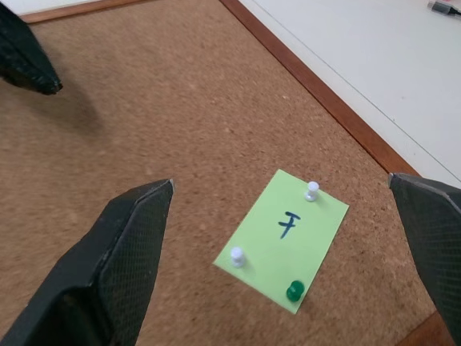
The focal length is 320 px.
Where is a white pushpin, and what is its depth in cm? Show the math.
Pixel: (312, 194)
Edge pixels: (309, 201), (315, 182)
Span in pixels = sqrt((315 - 309)^2 + (201 - 182)^2) = 20 px
Actual span ≈ 1.3 cm
Depth = focal length * actual span / span in pixels = 320 * 1.3 / 20 = 20.8 cm
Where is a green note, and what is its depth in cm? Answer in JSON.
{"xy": [278, 261], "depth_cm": 17.5}
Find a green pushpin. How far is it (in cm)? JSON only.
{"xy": [296, 289], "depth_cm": 16.0}
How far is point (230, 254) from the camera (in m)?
0.165
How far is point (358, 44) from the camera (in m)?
0.323
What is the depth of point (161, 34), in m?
0.294
